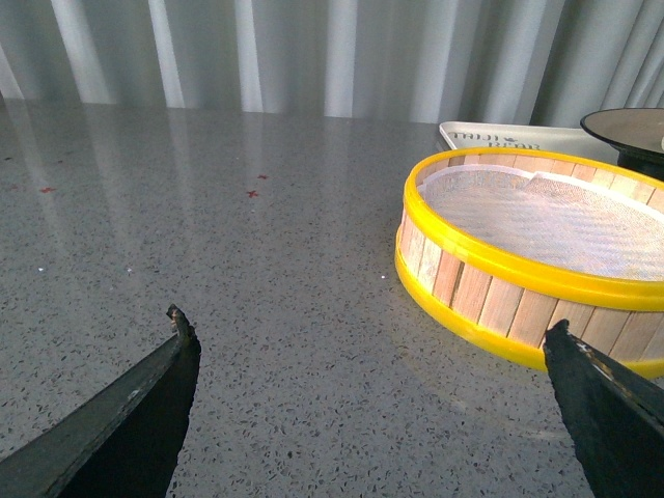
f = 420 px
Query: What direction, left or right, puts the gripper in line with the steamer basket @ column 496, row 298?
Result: right
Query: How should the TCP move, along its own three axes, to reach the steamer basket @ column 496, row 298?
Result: right 0.086 m, then down 0.071 m, then forward 0.116 m
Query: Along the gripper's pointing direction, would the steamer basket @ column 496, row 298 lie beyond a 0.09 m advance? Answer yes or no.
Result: yes
